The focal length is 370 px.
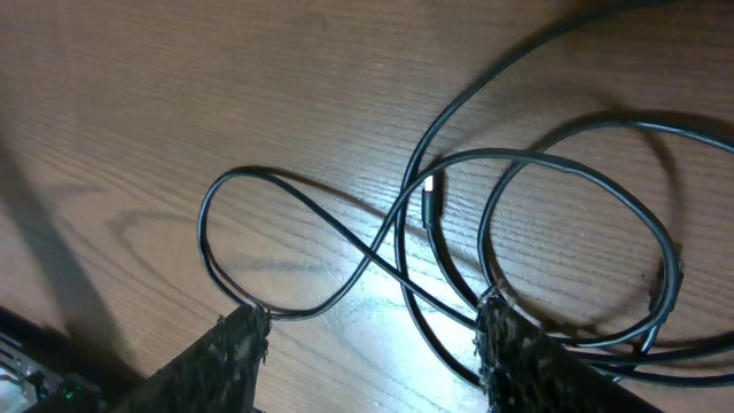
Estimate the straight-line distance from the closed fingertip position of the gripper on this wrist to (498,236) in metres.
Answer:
0.129

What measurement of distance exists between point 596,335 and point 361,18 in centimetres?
20.8

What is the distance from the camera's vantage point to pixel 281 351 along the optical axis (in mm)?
283

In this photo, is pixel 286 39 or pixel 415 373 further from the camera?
pixel 415 373

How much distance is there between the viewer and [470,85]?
18.5 centimetres

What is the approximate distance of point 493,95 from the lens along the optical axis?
182 mm

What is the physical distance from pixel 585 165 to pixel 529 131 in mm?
30

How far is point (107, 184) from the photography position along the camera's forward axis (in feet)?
1.009

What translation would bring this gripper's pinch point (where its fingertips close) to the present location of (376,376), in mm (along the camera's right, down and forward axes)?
(9, 84, 161)

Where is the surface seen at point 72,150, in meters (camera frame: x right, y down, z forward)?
(-0.247, -0.046, 0.312)

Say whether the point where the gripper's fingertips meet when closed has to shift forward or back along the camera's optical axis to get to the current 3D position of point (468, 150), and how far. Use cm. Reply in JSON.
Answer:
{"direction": "forward", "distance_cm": 9.8}

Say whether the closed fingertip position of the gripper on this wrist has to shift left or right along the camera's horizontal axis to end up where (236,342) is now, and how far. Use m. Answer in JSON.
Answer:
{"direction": "left", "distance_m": 0.030}

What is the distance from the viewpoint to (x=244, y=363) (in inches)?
3.63

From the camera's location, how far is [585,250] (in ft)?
0.609

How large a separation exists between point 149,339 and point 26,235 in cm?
17.3

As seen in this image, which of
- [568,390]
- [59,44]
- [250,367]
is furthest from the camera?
[59,44]

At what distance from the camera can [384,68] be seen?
19.8 centimetres

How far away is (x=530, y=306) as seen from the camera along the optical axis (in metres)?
0.204

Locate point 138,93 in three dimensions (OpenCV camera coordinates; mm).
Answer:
(-163, -81, 268)

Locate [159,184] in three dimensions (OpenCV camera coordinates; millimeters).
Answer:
(-156, -16, 284)

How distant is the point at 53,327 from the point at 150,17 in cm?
36.4

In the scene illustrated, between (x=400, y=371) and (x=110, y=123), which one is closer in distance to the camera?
(x=400, y=371)

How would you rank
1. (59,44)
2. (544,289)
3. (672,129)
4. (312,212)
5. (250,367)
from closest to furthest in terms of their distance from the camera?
1. (250,367)
2. (672,129)
3. (544,289)
4. (312,212)
5. (59,44)

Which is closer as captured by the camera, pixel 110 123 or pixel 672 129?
pixel 672 129

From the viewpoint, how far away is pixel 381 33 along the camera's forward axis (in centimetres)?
19.4

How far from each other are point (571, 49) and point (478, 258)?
0.366ft

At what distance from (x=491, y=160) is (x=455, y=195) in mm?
26
